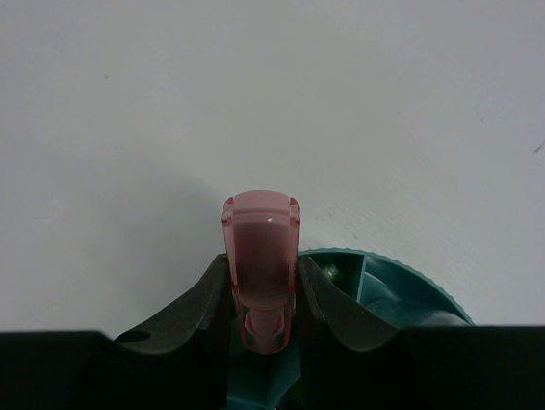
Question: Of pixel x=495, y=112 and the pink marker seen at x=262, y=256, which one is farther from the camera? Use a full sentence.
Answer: Between pixel x=495, y=112 and the pink marker seen at x=262, y=256, the one that lies farther from the camera is pixel x=495, y=112.

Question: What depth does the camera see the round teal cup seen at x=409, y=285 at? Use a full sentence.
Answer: Along the camera's viewing axis, the round teal cup seen at x=409, y=285 is 17.8 cm out.

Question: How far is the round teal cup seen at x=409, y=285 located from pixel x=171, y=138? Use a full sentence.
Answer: Pixel x=171, y=138 lies at a distance from the round teal cup seen at x=409, y=285 of about 19.4 cm.

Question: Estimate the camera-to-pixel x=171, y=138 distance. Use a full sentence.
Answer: Looking through the camera, pixel x=171, y=138 is about 28.2 cm away.

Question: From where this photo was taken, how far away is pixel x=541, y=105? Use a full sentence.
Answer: From the lens, pixel x=541, y=105 is about 28.5 cm away.

